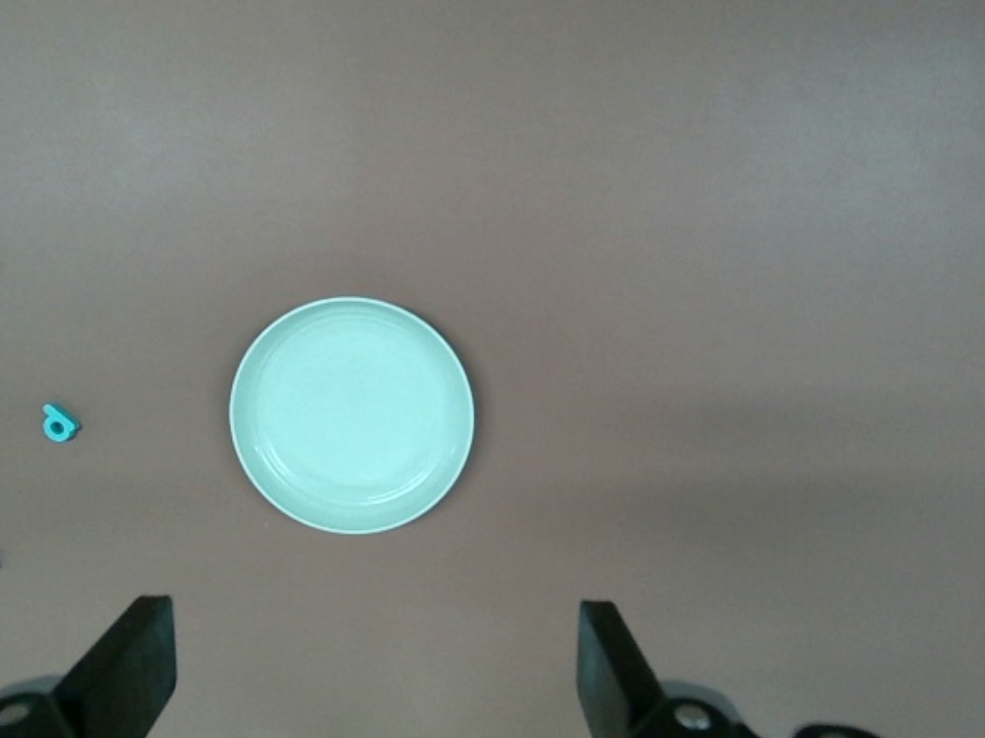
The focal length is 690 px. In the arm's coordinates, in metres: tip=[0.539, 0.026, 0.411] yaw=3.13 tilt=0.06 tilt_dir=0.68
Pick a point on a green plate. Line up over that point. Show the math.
Green plate: at (350, 394)
Going straight down, the gripper lands at: (432, 364)
Gap right in the picture ≈ -0.069 m
Gap up in the picture ≈ -0.027 m
Picture right, in the arm's axes = (cos(yaw), sin(yaw)) = (cos(3.13), sin(3.13)) = (-1.000, 0.012)
Picture up, in the arm's axes = (-sin(yaw), cos(yaw)) = (-0.012, -1.000)
Move = gap right × picture right + gap up × picture up = -0.069 × (-1.000, 0.012) + (-0.027) × (-0.012, -1.000) = (0.069, 0.026) m
Goal = tip + move = (0.539, 0.026) + (0.069, 0.026) = (0.608, 0.052) m
Length of the move = √(0.069² + 0.026²) = 0.074 m
Lined up already (within 0.02 m)? 0.074 ≥ 0.02, so no
